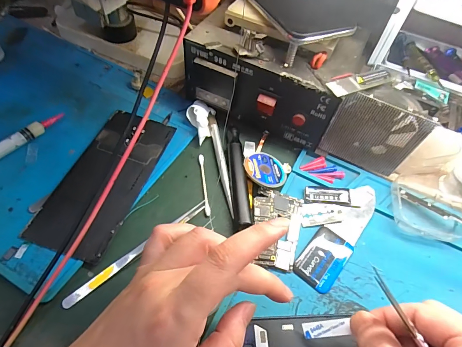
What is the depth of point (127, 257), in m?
0.254
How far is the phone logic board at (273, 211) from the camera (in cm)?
27.3
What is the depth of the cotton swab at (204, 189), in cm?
29.9
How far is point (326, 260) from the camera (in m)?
0.259
